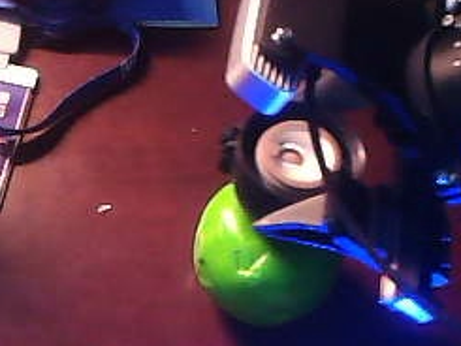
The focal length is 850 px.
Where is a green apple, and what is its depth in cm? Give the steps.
Location: (262, 281)
Edges: (198, 228), (316, 305)
Size in pixels = sqrt((316 - 198)^2 + (305 - 228)^2) = 141 px
True size: about 7.4 cm
Distance = focal length * true size / size in pixels = 850 * 7.4 / 141 = 44.6 cm
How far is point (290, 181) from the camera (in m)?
0.39
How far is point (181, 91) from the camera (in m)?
0.58
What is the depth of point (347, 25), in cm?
33.0
